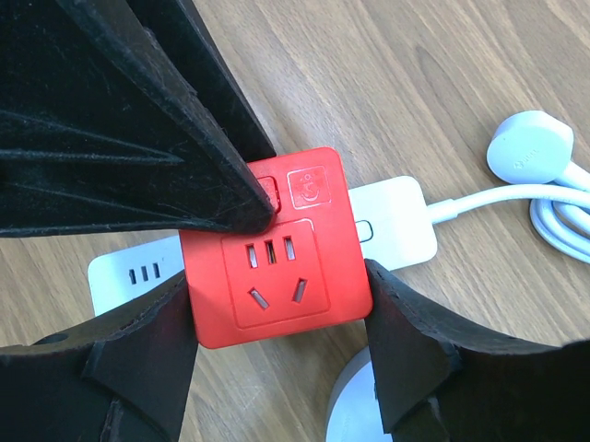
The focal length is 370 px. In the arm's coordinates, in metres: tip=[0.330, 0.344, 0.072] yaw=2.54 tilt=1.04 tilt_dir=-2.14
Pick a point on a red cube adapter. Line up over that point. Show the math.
Red cube adapter: at (293, 278)
Where the gripper would land: (284, 270)
Error right in the picture: about 0.006 m
Error up in the picture: about -0.004 m
Picture right, in the arm's axes = (cos(yaw), sin(yaw)) = (cos(2.54), sin(2.54)) = (-0.824, 0.566)
Picture up, in the arm's axes = (-sin(yaw), cos(yaw)) = (-0.566, -0.824)
Move = error right * picture right + error up * picture up = 0.006 * (-0.824, 0.566) + (-0.004) * (-0.566, -0.824) = (-0.003, 0.007) m
New position = tip + move = (0.330, 0.344) + (-0.003, 0.007) = (0.327, 0.351) m
Length of the move = sqrt((-0.003)^2 + 0.007^2) = 0.008 m
Lined up before the move (within 0.02 m)? 0.008 < 0.02, so yes
